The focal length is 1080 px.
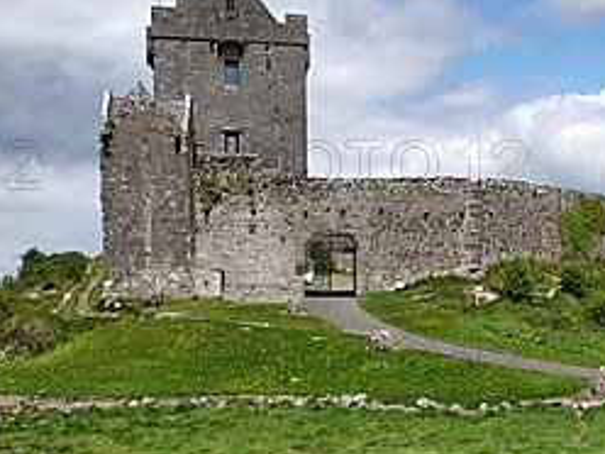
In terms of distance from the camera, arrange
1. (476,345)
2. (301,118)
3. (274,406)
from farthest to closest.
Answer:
(301,118)
(476,345)
(274,406)

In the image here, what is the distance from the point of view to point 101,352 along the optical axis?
34.3 metres

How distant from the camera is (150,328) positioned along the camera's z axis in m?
36.0

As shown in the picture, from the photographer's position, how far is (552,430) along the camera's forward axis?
75.6ft

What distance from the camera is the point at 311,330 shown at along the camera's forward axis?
3650 centimetres

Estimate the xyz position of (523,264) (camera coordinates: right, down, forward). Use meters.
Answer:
(9.13, 1.55, 43.92)

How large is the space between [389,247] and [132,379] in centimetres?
1930

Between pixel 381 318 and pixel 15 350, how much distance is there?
1302cm

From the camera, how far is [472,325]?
38.0 metres

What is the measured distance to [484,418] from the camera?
80.8ft

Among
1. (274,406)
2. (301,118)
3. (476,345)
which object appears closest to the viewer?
(274,406)

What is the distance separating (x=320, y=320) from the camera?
39701 mm

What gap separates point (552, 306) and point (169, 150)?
16648mm

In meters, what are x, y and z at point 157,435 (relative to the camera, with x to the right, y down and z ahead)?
(-3.34, 4.85, 25.32)

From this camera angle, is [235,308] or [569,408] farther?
[235,308]

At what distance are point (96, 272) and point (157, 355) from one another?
1884 centimetres

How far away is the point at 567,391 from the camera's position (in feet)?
88.0

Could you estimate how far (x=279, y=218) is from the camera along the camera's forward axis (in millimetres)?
46699

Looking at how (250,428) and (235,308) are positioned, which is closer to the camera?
(250,428)

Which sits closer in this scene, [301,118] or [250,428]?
[250,428]

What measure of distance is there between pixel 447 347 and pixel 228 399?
8922mm

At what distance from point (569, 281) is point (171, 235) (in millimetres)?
16511

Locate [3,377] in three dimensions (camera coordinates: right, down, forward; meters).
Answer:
(-8.75, 4.47, 32.88)
